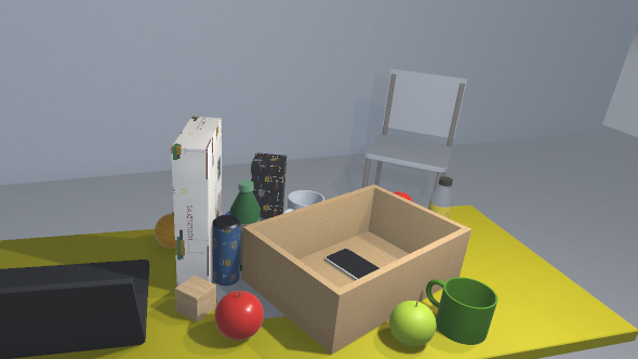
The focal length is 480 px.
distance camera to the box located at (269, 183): 105.5 centimetres.
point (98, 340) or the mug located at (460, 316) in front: Point (98, 340).
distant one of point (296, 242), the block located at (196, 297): Point (296, 242).
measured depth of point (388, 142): 282.2 centimetres.
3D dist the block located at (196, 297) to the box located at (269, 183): 33.2 centimetres.
